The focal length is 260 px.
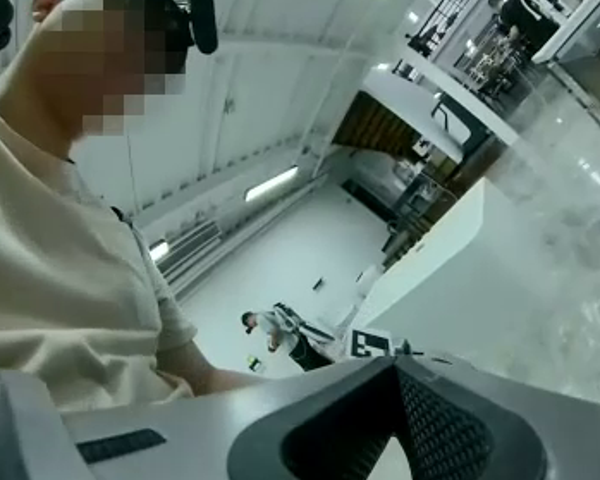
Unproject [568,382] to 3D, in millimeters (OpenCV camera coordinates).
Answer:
(922, 563, 551)

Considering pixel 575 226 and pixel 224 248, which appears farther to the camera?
pixel 224 248

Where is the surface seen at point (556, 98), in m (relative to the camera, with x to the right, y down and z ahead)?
(3.207, -1.949, 2.057)

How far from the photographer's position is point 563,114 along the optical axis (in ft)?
5.55

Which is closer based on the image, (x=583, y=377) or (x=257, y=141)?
(x=583, y=377)

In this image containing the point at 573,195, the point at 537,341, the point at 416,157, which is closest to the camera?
the point at 537,341

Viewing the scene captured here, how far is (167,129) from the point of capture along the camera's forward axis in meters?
2.26

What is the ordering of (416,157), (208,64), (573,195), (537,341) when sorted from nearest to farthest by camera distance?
(537,341) < (573,195) < (208,64) < (416,157)

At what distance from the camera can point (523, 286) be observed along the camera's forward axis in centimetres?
89.5

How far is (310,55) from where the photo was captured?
9.087 feet

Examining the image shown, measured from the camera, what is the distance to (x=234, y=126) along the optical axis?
2.90 metres

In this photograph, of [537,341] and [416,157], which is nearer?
[537,341]

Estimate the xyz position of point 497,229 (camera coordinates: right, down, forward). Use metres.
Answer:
(0.911, -0.046, 0.982)

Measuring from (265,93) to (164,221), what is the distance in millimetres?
1748

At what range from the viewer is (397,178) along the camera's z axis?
492.0cm

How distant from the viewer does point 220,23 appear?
1.78m

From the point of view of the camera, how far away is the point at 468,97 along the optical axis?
9.584 ft

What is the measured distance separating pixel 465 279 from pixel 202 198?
2.94 metres

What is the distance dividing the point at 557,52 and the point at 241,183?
3.58 metres

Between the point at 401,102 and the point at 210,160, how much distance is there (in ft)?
10.09

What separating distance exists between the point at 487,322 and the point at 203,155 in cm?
302.8

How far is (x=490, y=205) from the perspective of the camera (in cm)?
110.8

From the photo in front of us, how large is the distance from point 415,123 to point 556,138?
95.66 inches
